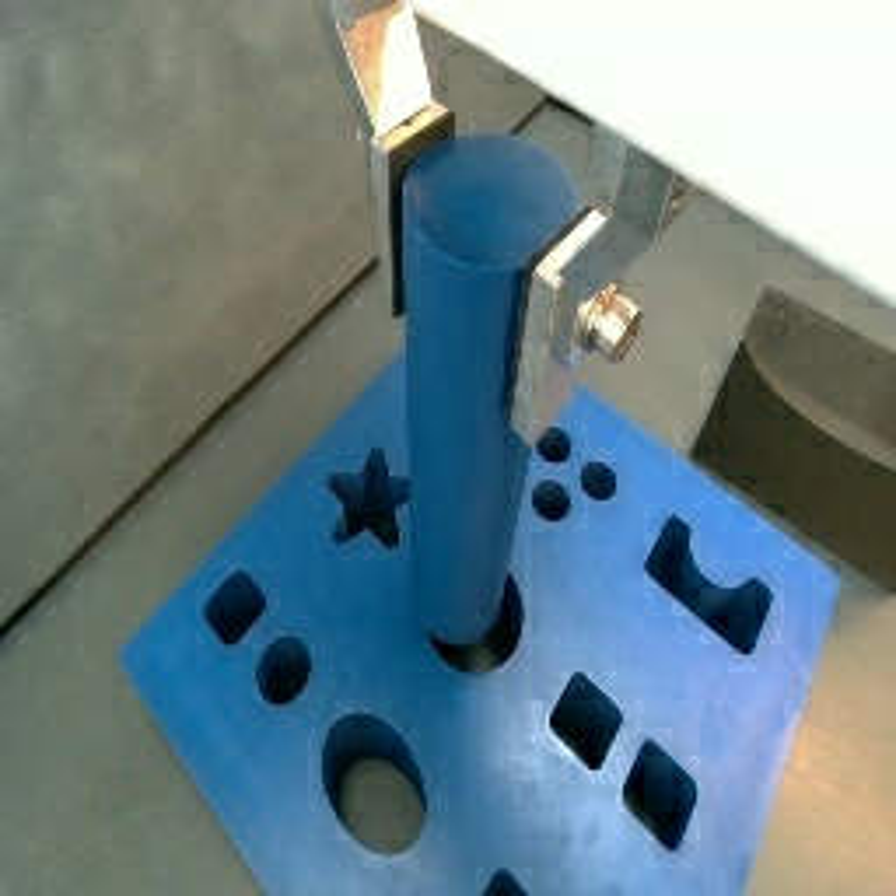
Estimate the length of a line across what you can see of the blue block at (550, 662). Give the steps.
Physical size ≈ 26.6 cm
Opposite edges: (172, 599), (800, 705)
Size in pixels = √((800 − 172)² + (705 − 599)²) = 637 px
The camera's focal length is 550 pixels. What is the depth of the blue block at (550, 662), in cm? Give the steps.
Depth = focal length × physical size ÷ size in pixels = 550 × 26.6 ÷ 637 = 23.0 cm
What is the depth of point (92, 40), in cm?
30.8
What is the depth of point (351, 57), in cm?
12.0
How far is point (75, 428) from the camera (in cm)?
30.0
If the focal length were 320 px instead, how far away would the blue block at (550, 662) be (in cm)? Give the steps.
Depth = focal length × physical size ÷ size in pixels = 320 × 26.6 ÷ 637 = 13.4 cm
